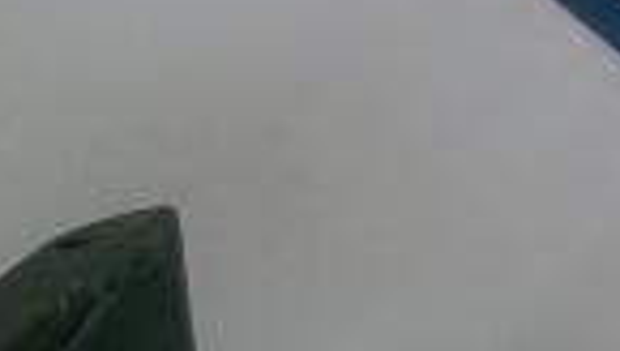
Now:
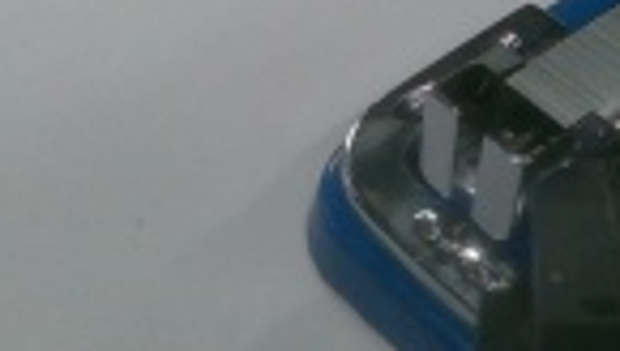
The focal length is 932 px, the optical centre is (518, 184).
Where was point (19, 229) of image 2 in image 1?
out of view
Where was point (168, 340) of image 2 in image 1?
[477, 7]
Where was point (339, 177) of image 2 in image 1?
out of view
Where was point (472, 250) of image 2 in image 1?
out of view
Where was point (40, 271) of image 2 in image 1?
out of view
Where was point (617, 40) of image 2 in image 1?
out of view
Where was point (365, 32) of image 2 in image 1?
out of view
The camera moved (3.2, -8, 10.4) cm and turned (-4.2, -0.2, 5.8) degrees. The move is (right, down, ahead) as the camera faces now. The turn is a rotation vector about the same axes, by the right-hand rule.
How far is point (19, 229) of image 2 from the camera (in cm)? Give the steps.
Match in image 1: out of view, so can't triangulate
Depth ≈ 13.0 cm
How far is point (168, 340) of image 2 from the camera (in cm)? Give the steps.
Match in image 1: (477, 7)
Lens distortion: small
Corrected for the turn = (477, 7) rotated by (4.2, 0.2, -5.8) degrees = (458, -60)
Shift in y = -60 - 340 = -400 px
Pixels from centre = -60 - 184 = -244 px
Depth = (focal length * move down - pixels from centre * move ahead) / shift = (932 * (-8) - (-244) * 10.4) / (-400) = (-7456 - (-2537.6)) / (-400) = -4918.4 / (-400) = 12.3 cm
